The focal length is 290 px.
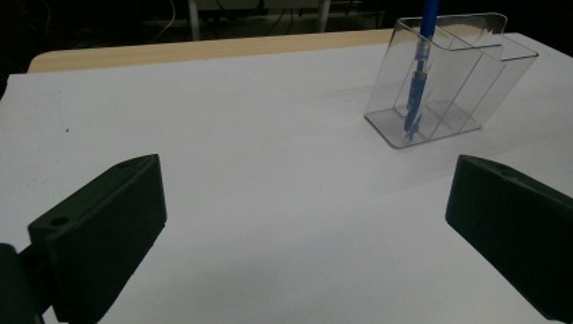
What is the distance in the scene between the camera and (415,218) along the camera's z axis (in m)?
0.230

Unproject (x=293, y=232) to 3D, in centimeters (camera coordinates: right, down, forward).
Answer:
(0.5, 5.1, 21.0)

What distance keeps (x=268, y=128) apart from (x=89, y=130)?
161mm

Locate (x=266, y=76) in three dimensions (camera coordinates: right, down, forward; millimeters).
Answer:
(-24, -104, 355)

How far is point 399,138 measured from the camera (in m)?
0.285

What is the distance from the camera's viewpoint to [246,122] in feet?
0.955

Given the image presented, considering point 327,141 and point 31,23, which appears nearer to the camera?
point 327,141

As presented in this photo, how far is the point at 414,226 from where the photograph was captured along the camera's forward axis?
0.736 feet

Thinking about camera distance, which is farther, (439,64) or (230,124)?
(230,124)

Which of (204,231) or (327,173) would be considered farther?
(327,173)

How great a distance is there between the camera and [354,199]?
237 mm

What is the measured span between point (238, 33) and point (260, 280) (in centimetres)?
191.6

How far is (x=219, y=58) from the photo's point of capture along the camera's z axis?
374mm

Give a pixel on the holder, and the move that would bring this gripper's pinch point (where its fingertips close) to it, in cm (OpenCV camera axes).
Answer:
(442, 81), offset (11.6, -6.7, 12.4)

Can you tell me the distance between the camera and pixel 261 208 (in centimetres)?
22.1

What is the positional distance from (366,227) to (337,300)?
0.061 meters

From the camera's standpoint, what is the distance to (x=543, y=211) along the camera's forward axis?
66 millimetres

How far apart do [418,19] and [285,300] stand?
0.255 meters
